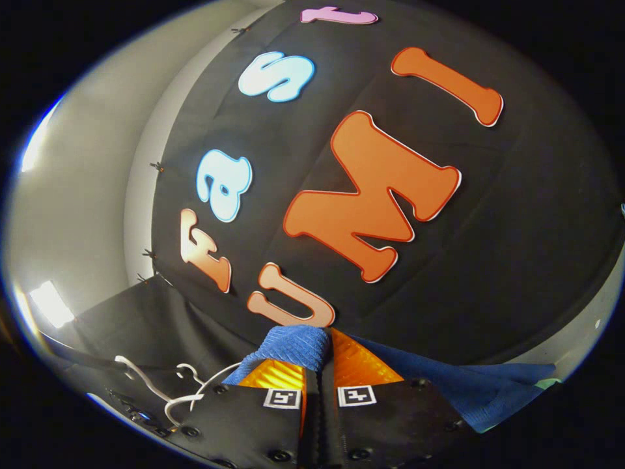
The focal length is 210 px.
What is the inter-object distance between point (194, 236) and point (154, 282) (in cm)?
43.9

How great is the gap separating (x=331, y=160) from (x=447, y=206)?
298mm

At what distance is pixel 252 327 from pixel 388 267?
1.970 feet

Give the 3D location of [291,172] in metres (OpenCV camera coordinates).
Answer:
(-0.053, -0.174, 0.500)

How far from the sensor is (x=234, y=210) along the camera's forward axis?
604 millimetres

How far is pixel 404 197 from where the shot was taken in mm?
433

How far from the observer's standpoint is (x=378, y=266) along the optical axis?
0.51m

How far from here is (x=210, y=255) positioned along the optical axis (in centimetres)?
70.4

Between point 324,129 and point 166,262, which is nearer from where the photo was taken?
point 324,129

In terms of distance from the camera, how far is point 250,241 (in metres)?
0.61

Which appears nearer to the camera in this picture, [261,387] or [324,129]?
[261,387]

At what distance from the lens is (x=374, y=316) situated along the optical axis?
0.58 meters

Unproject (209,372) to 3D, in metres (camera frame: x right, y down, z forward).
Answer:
(-0.434, 0.649, 0.616)

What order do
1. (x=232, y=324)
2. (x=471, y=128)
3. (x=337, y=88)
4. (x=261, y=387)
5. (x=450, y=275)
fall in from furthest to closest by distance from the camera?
1. (x=232, y=324)
2. (x=450, y=275)
3. (x=337, y=88)
4. (x=471, y=128)
5. (x=261, y=387)

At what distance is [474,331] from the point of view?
1.611ft

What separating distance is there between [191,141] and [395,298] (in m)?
0.91

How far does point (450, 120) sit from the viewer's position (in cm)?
32.8
